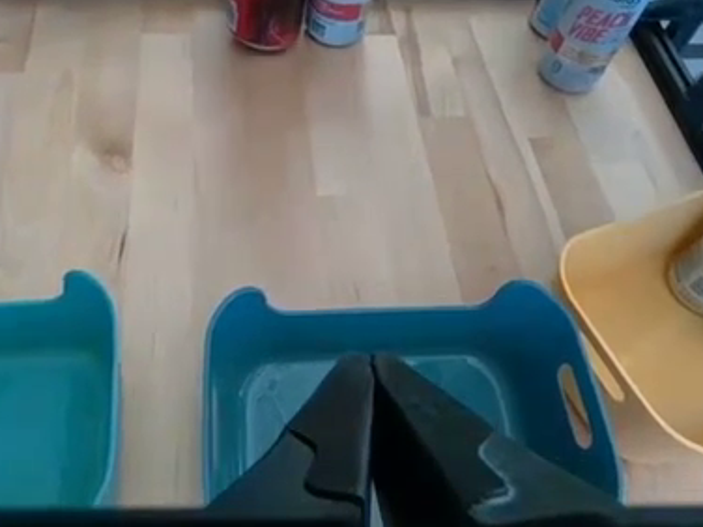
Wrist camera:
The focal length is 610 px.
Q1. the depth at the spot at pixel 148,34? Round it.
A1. roughly 21 inches

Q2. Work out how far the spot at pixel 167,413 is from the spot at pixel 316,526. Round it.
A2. roughly 14 inches

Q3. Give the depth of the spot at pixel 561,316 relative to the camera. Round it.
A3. roughly 14 inches

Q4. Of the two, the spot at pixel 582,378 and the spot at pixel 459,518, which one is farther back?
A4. the spot at pixel 582,378

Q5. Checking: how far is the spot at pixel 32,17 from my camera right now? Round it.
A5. roughly 21 inches

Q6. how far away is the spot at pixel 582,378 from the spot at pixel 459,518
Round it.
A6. roughly 12 inches

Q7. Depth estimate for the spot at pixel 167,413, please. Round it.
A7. roughly 14 inches

